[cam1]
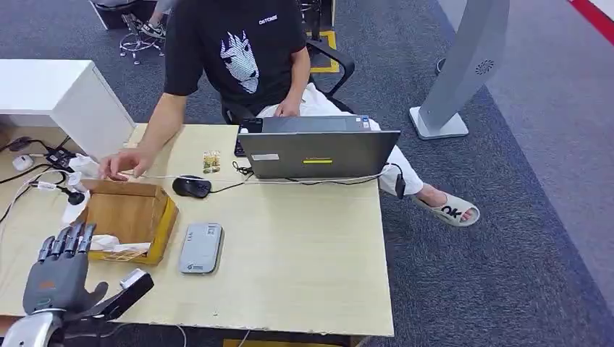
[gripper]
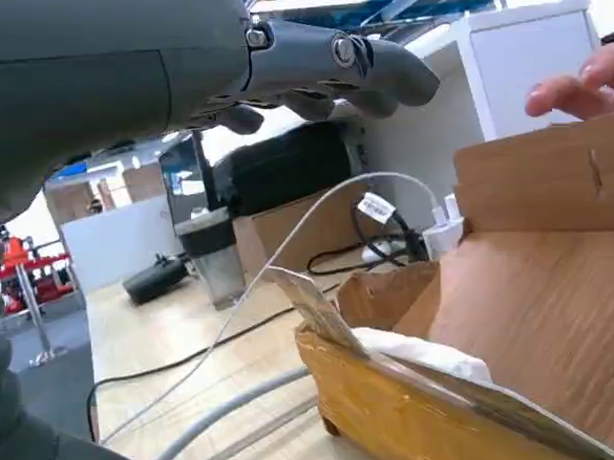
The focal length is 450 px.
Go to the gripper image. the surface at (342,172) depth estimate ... 80.2 cm
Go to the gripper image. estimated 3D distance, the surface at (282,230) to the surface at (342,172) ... 16.0 cm
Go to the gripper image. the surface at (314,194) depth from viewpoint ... 77.0 cm
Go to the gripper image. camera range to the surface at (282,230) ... 73.5 cm
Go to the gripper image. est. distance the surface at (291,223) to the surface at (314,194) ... 7.0 cm
